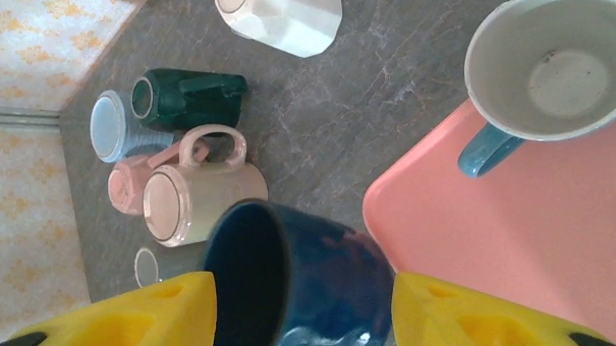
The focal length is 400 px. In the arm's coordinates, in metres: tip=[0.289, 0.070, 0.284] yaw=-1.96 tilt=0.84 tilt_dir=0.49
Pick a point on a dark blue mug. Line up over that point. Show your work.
Dark blue mug: pixel (304, 281)
Where the gripper would land: (537, 200)
Offset right in the image ~ -0.057 m
Offset up in the image ~ -0.024 m
Image right, in the arm's axes = (cos(yaw), sin(yaw)) = (cos(-1.96), sin(-1.96)) = (-0.379, -0.925)
Image up, in the arm's axes = (-sin(yaw), cos(yaw)) = (0.925, -0.379)
Move = offset right * image right + offset up * image up = -0.057 * (-0.379, -0.925) + (-0.024) * (0.925, -0.379) = (-0.001, 0.062) m
New position = tip + move = (0.289, 0.070) + (-0.001, 0.062) = (0.288, 0.132) m
Length of the move = sqrt((-0.001)**2 + 0.062**2) = 0.062 m
Lined up to begin with (within 0.02 m)? 0.062 >= 0.02, so no
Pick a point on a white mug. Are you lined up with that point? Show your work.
White mug: pixel (545, 65)
Where the gripper would land: (537, 200)
Offset right in the image ~ 0.009 m
Offset up in the image ~ 0.100 m
Image right, in the arm's axes = (cos(yaw), sin(yaw)) = (cos(-1.96), sin(-1.96)) = (-0.379, -0.925)
Image up, in the arm's axes = (-sin(yaw), cos(yaw)) = (0.925, -0.379)
Move = offset right * image right + offset up * image up = 0.009 * (-0.379, -0.925) + 0.100 * (0.925, -0.379) = (0.089, -0.046) m
New position = tip + move = (0.289, 0.070) + (0.089, -0.046) = (0.378, 0.024) m
Length of the move = sqrt(0.089**2 + (-0.046)**2) = 0.100 m
Lined up (within 0.02 m)? 0.100 >= 0.02, so no
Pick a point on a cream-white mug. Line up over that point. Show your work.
Cream-white mug: pixel (187, 194)
Where the gripper would land: (537, 200)
Offset right in the image ~ -0.281 m
Offset up in the image ~ -0.004 m
Image right, in the arm's axes = (cos(yaw), sin(yaw)) = (cos(-1.96), sin(-1.96)) = (-0.379, -0.925)
Image up, in the arm's axes = (-sin(yaw), cos(yaw)) = (0.925, -0.379)
Move = offset right * image right + offset up * image up = -0.281 * (-0.379, -0.925) + (-0.004) * (0.925, -0.379) = (0.103, 0.261) m
New position = tip + move = (0.289, 0.070) + (0.103, 0.261) = (0.392, 0.331) m
Length of the move = sqrt(0.103**2 + 0.261**2) = 0.281 m
Lined up to begin with (within 0.02 m)? 0.281 >= 0.02, so no
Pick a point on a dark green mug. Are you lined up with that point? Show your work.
Dark green mug: pixel (171, 99)
Where the gripper would land: (537, 200)
Offset right in the image ~ -0.331 m
Offset up in the image ~ 0.096 m
Image right, in the arm's axes = (cos(yaw), sin(yaw)) = (cos(-1.96), sin(-1.96)) = (-0.379, -0.925)
Image up, in the arm's axes = (-sin(yaw), cos(yaw)) = (0.925, -0.379)
Move = offset right * image right + offset up * image up = -0.331 * (-0.379, -0.925) + 0.096 * (0.925, -0.379) = (0.214, 0.270) m
New position = tip + move = (0.289, 0.070) + (0.214, 0.270) = (0.503, 0.340) m
Length of the move = sqrt(0.214**2 + 0.270**2) = 0.345 m
Lined up (within 0.02 m)? 0.345 >= 0.02, so no
